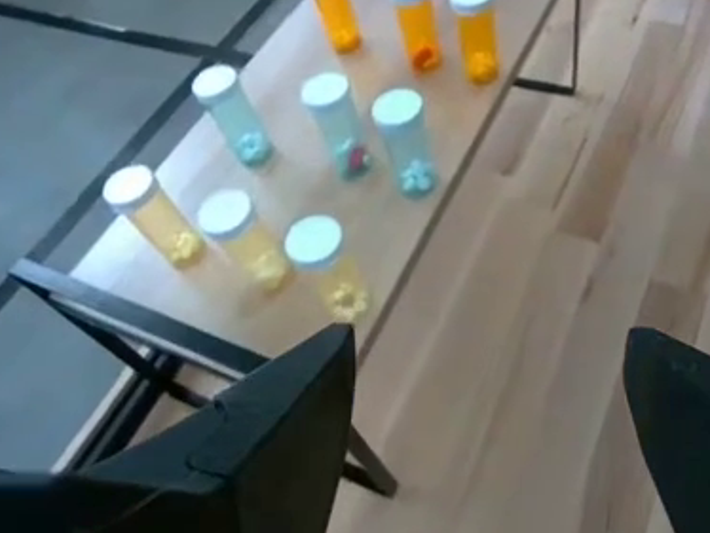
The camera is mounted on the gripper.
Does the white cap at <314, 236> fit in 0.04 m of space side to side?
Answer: Yes.
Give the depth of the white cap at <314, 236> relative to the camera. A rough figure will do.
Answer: About 28 cm.
